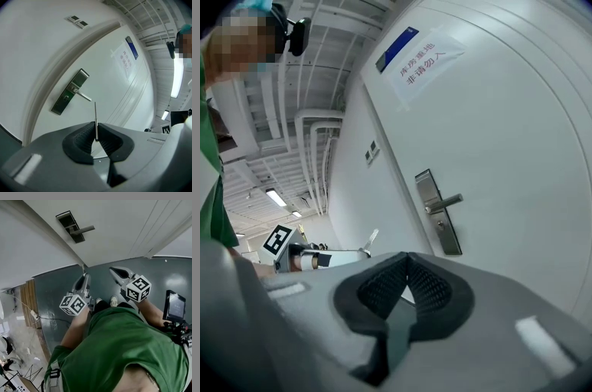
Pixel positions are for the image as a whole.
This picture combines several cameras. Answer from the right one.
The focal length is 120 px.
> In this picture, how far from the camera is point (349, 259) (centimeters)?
15.9 cm
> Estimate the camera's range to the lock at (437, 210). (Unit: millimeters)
381 mm
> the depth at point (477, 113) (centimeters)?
21.8 cm
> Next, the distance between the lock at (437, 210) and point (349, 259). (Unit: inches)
12.3 in
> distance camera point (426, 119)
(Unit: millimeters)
329 mm
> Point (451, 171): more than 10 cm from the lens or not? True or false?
True
